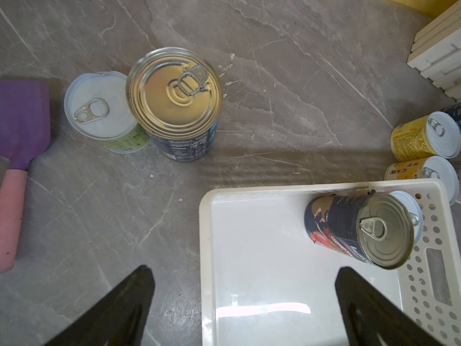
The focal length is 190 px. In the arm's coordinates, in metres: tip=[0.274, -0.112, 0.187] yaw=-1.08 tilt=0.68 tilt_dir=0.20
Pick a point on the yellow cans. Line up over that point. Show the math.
Yellow cans: pixel (410, 143)
Where the gripper would land: (212, 230)
Error right in the image ~ 0.337 m
Error up in the image ~ 0.130 m
Image right, in the arm's axes = (cos(yaw), sin(yaw)) = (cos(-1.08), sin(-1.08)) = (0.471, -0.882)
Image up, in the arm's axes = (-sin(yaw), cos(yaw)) = (0.882, 0.471)
Move = error right * image right + error up * image up = 0.337 * (0.471, -0.882) + 0.130 * (0.882, 0.471) = (0.273, -0.236) m
Target = tip + move = (0.274, -0.112) + (0.273, -0.236) = (0.547, -0.348) m
Distance to move = sqrt(0.273**2 + (-0.236)**2) = 0.361 m
Lined up already (within 0.02 m)? 0.361 >= 0.02, so no
